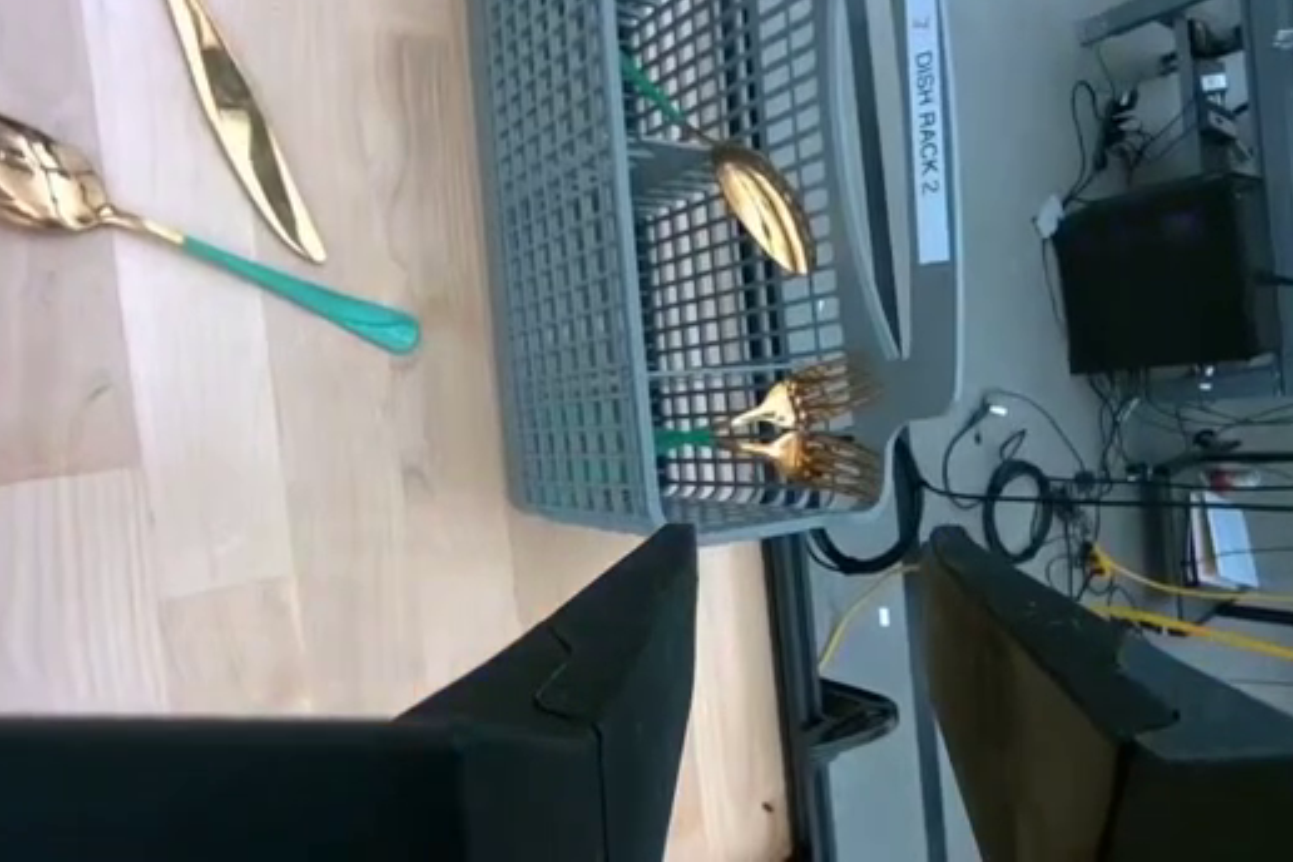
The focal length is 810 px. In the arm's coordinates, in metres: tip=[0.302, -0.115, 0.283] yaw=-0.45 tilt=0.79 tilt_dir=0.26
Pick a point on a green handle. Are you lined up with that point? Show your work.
Green handle: pixel (374, 321)
Where the gripper would land if it went straight down: (334, 522)
Error right in the image ~ 0.010 m
Error up in the image ~ 0.088 m
Image right, in the arm's axes = (cos(yaw), sin(yaw)) = (cos(-0.45), sin(-0.45)) = (0.900, -0.435)
Image up, in the arm's axes = (-sin(yaw), cos(yaw)) = (0.435, 0.900)
Move = error right * image right + error up * image up = 0.010 * (0.900, -0.435) + 0.088 * (0.435, 0.900) = (0.047, 0.075) m
New position = tip + move = (0.302, -0.115) + (0.047, 0.075) = (0.349, -0.040) m
Distance to move = sqrt(0.047**2 + 0.075**2) = 0.089 m
Lined up (within 0.02 m)? 0.089 >= 0.02, so no
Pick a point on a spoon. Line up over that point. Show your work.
Spoon: pixel (3, 164)
Where the gripper would land if it went straight down: (334, 522)
Error right in the image ~ -0.115 m
Error up in the image ~ 0.120 m
Image right, in the arm's axes = (cos(yaw), sin(yaw)) = (cos(-0.45), sin(-0.45)) = (0.900, -0.435)
Image up, in the arm's axes = (-sin(yaw), cos(yaw)) = (0.435, 0.900)
Move = error right * image right + error up * image up = -0.115 * (0.900, -0.435) + 0.120 * (0.435, 0.900) = (-0.051, 0.158) m
New position = tip + move = (0.302, -0.115) + (-0.051, 0.158) = (0.251, 0.043) m
Distance to move = sqrt((-0.051)**2 + 0.158**2) = 0.166 m
Lined up to begin with (within 0.02 m)? 0.166 >= 0.02, so no
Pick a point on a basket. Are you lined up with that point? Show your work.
Basket: pixel (742, 48)
Where the gripper would land if it went straight down: (334, 522)
Error right in the image ~ 0.131 m
Error up in the image ~ 0.210 m
Image right, in the arm's axes = (cos(yaw), sin(yaw)) = (cos(-0.45), sin(-0.45)) = (0.900, -0.435)
Image up, in the arm's axes = (-sin(yaw), cos(yaw)) = (0.435, 0.900)
Move = error right * image right + error up * image up = 0.131 * (0.900, -0.435) + 0.210 * (0.435, 0.900) = (0.209, 0.132) m
New position = tip + move = (0.302, -0.115) + (0.209, 0.132) = (0.511, 0.017) m
Distance to move = sqrt(0.209**2 + 0.132**2) = 0.247 m
Lined up (within 0.02 m)? 0.247 >= 0.02, so no
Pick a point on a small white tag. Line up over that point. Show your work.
Small white tag: pixel (920, 1)
Where the gripper would land if it went straight down: (334, 522)
Error right in the image ~ 0.139 m
Error up in the image ~ 0.187 m
Image right, in the arm's axes = (cos(yaw), sin(yaw)) = (cos(-0.45), sin(-0.45)) = (0.900, -0.435)
Image up, in the arm's axes = (-sin(yaw), cos(yaw)) = (0.435, 0.900)
Move = error right * image right + error up * image up = 0.139 * (0.900, -0.435) + 0.187 * (0.435, 0.900) = (0.206, 0.108) m
New position = tip + move = (0.302, -0.115) + (0.206, 0.108) = (0.508, -0.007) m
Distance to move = sqrt(0.206**2 + 0.108**2) = 0.233 m
Lined up to begin with (within 0.02 m)? 0.233 >= 0.02, so no
